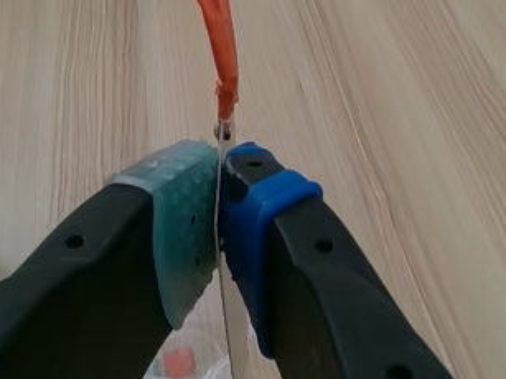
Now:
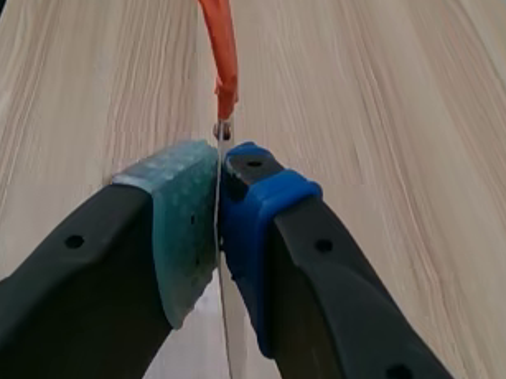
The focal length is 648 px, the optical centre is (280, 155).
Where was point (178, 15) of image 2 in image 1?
out of view
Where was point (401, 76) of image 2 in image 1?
[342, 2]
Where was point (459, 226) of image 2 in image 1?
[403, 142]
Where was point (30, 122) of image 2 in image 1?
out of view
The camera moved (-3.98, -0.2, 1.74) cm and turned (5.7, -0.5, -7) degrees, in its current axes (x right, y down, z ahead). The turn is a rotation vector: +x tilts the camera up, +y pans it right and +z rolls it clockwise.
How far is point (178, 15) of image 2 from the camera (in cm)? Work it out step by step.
Same point in image 1: out of view, so can't triangulate
Estimated depth ≈ 71.2 cm
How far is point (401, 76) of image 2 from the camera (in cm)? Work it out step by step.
Same point in image 1: (342, 2)
Lens distortion: small
Without the rotation = (342, 2) rotated by (-5.7, 0.5, 7) degrees = (361, 77)
Shift in x = 361 − 401 = -40 px
Pixels from centre = 361 − 280 = 81 px
Depth = (focal length × move right − pixels from centre × move ahead) / shift = (648 × (-3.98) − 81 × 1.74) / (-40) = (-2579.04 − 140.94) / (-40) = -2719.98 / (-40) = 68.0 cm
